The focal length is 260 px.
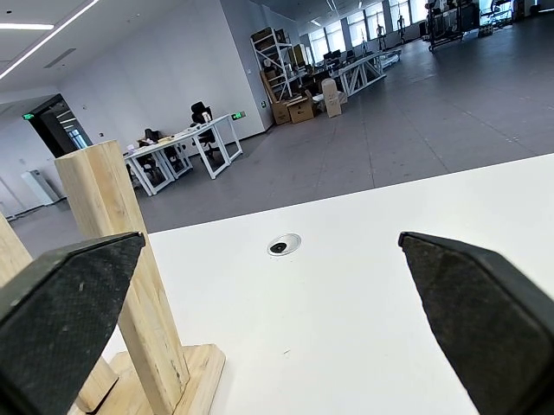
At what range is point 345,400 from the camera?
206mm

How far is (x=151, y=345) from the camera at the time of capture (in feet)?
0.681

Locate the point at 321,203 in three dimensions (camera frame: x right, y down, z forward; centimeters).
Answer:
(8.9, -3.9, 48.4)

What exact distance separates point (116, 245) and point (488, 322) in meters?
0.102

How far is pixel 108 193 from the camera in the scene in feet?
0.569

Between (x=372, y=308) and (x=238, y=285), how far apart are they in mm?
186

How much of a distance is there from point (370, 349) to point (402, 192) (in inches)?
10.90

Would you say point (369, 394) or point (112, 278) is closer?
point (112, 278)

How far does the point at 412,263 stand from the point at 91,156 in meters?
0.180

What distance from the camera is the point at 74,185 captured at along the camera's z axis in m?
0.154

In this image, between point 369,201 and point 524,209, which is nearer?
point 524,209

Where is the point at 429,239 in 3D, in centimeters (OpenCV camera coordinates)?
(4.7, 0.5, 7.9)

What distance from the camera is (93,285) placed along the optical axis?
7.4 centimetres

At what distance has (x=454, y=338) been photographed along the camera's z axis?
6.6 centimetres

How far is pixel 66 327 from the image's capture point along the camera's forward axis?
0.209ft

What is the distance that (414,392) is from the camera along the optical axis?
7.61 inches

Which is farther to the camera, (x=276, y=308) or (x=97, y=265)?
(x=276, y=308)
